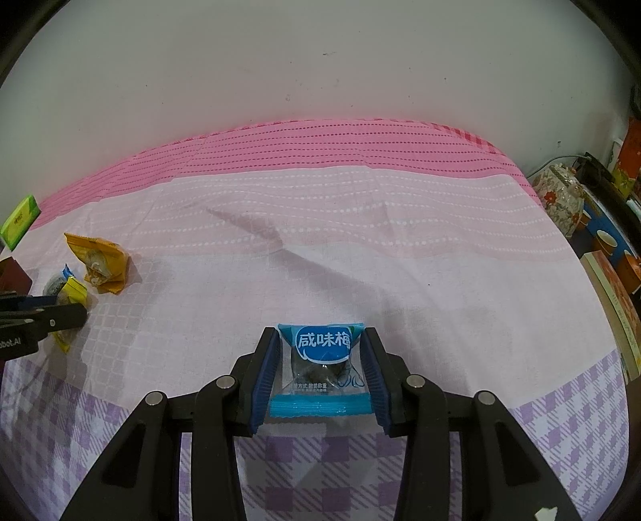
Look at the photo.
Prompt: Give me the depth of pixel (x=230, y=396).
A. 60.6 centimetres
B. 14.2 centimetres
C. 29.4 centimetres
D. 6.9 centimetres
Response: D. 6.9 centimetres

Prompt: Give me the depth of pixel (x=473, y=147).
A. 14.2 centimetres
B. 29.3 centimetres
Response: B. 29.3 centimetres

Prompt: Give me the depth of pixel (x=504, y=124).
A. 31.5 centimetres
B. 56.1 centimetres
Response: A. 31.5 centimetres

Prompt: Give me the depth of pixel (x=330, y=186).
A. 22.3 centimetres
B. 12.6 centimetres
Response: A. 22.3 centimetres

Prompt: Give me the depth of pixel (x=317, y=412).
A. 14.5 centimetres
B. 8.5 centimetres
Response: B. 8.5 centimetres

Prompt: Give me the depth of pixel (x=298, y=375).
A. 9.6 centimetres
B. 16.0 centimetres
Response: A. 9.6 centimetres

